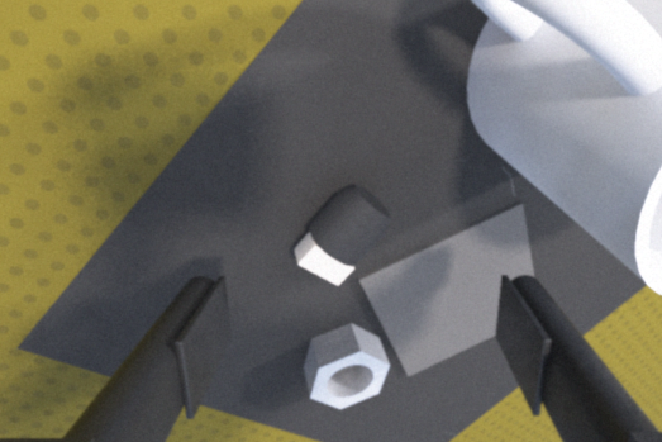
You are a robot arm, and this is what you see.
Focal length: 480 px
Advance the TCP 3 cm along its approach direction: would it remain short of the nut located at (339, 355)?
yes
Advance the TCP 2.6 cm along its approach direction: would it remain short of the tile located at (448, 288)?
yes
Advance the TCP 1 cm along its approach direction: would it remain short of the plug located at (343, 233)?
yes
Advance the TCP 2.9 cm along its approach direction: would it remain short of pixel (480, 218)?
yes
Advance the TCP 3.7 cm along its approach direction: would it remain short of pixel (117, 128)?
no
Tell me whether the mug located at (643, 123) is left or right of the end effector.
right
